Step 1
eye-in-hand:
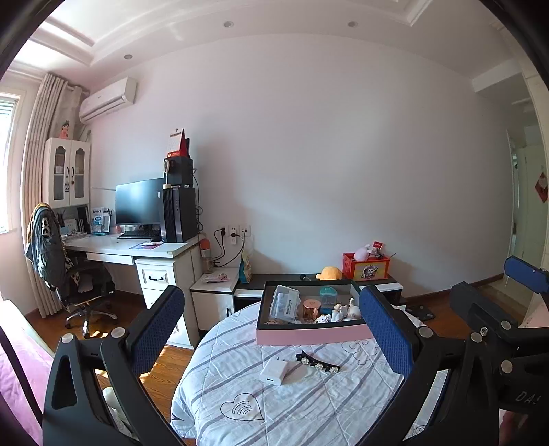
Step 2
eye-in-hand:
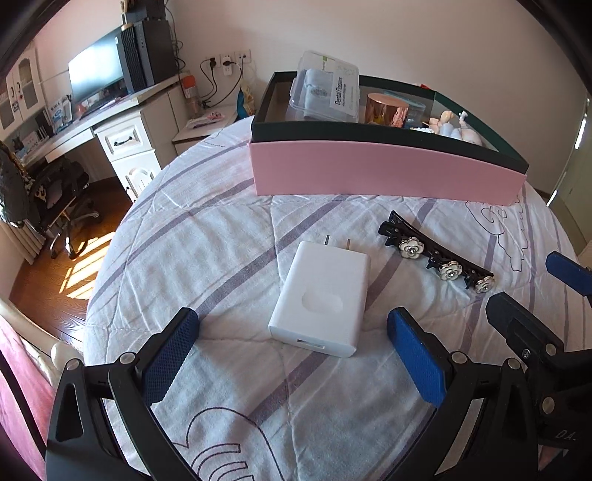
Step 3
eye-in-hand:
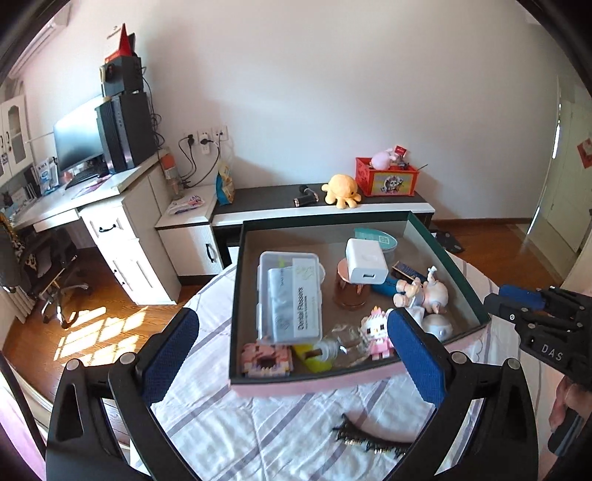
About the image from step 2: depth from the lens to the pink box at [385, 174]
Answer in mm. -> 155 millimeters
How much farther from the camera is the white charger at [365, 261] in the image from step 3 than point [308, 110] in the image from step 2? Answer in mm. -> 69 millimeters
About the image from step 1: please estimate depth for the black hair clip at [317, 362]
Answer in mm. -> 339 millimeters
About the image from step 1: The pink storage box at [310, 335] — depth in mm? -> 405 millimeters
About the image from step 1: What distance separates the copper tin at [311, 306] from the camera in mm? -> 486 millimeters
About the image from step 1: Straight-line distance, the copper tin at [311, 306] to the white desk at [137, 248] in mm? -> 1167 millimeters
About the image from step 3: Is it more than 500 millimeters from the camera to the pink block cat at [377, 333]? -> No
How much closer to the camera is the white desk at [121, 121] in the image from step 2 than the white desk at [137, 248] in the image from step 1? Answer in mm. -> 517 millimeters
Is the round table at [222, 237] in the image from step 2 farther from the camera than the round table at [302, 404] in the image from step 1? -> No
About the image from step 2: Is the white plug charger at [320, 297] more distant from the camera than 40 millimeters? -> Yes
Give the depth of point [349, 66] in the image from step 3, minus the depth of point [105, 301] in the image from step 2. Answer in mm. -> 811 millimeters
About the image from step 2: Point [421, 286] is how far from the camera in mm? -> 117 millimeters
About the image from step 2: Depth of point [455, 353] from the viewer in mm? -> 63 millimeters
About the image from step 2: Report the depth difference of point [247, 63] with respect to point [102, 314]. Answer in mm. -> 827 millimeters
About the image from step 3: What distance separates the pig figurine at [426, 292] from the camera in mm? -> 236 millimeters
